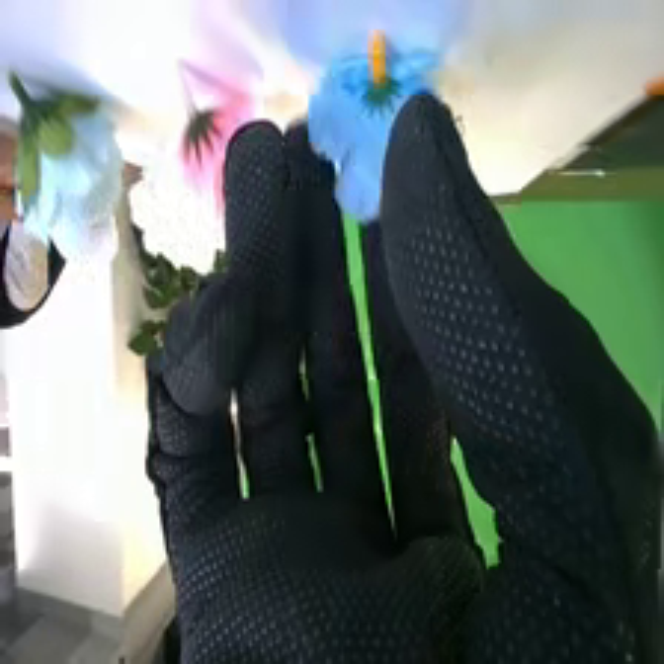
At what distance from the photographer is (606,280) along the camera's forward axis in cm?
101.1

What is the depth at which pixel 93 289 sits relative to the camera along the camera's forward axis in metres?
2.48

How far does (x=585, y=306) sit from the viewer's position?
1.04m

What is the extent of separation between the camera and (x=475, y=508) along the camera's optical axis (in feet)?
4.05

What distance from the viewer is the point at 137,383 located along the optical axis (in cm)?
267.5

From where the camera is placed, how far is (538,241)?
1.08 meters

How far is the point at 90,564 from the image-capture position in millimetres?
2643

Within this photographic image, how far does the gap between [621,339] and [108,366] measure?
3.00 meters

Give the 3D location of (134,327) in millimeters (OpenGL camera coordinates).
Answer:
(-1588, 9, -2639)

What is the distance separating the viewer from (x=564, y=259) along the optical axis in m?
1.05

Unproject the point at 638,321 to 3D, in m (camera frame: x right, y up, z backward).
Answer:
(0.913, 0.014, -0.998)
